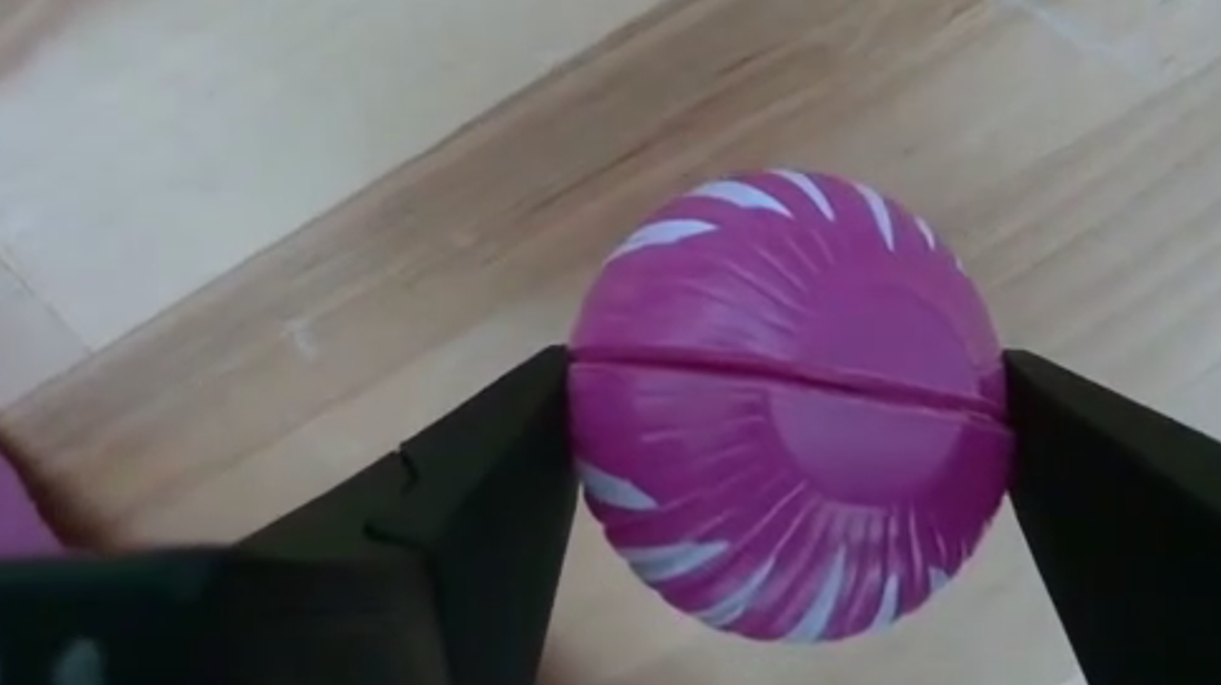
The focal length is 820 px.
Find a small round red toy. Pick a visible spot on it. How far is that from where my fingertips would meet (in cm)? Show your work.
Where the fingertips would meet: at (804, 394), depth ~ 11.0 cm
Small round red toy: at (791, 441), depth ~ 8.4 cm
Forward = object depth - fingertip depth = 8.4 - 11.0 = -2.6 cm
Right of the fingertips ~ -0.4 cm
Down from the fingertips ~ 0.0 cm
Total distance = sqrt(forward**2 + right**2 + down**2) = sqrt((-2.6)**2 + (-0.4)**2 + 0.0**2) = 2.6 cm
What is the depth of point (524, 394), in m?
0.090
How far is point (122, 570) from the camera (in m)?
0.035
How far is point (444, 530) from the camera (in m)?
0.062
